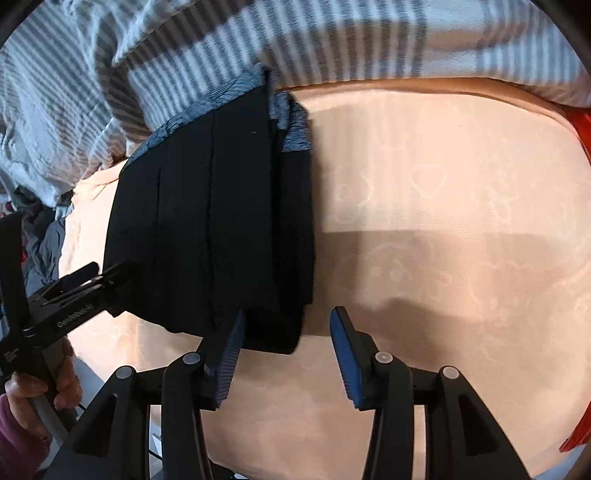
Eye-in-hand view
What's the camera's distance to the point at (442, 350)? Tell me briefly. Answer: Roughly 13.2cm from the viewpoint.
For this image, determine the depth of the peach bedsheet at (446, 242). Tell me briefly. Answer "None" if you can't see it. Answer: It's 14.4cm away.
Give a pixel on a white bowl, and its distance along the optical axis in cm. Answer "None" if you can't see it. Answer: None
